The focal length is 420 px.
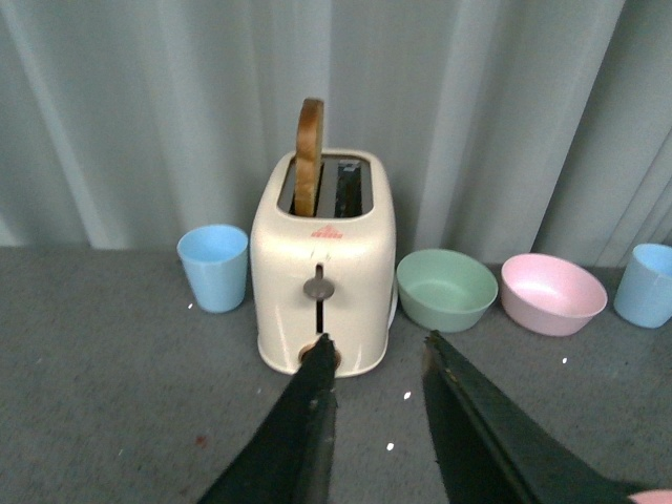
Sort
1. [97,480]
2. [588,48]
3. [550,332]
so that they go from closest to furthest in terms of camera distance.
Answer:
1. [97,480]
2. [588,48]
3. [550,332]

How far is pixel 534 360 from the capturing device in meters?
0.460

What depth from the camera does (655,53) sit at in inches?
17.21

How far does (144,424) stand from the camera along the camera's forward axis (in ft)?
1.228

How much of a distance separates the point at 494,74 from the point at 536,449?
508 mm

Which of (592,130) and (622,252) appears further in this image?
(622,252)

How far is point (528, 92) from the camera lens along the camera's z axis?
47.5 cm

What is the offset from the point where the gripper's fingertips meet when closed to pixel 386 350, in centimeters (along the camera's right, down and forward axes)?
(4.8, 8.0, 36.3)

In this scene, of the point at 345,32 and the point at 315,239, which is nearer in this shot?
the point at 315,239

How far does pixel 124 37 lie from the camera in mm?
458

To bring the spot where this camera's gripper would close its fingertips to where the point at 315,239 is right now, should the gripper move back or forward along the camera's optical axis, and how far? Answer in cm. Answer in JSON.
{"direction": "forward", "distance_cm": 23.2}

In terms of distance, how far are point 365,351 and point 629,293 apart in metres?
0.349

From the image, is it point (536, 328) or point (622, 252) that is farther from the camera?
point (622, 252)

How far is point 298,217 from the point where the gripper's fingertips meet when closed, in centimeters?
27.0

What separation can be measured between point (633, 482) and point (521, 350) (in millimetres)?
154

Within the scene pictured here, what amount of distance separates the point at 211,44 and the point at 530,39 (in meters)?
0.346

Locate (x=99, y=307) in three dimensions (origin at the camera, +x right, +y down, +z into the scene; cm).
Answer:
(-28.7, 5.9, 50.5)

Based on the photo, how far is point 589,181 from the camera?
536mm

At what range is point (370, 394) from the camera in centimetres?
41.4

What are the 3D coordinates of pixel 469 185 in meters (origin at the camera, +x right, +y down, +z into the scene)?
(0.184, -0.100, 0.574)

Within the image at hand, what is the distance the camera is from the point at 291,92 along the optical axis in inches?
19.40

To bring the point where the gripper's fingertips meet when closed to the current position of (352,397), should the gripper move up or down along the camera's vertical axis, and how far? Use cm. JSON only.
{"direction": "down", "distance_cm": 11.5}

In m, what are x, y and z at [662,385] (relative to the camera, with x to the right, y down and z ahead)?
(0.342, 0.134, 0.435)

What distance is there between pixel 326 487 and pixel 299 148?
13.03 inches

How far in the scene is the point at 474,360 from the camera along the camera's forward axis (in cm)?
45.6

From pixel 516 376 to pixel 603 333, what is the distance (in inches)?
5.82

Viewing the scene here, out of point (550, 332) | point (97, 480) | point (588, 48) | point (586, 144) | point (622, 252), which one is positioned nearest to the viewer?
point (97, 480)
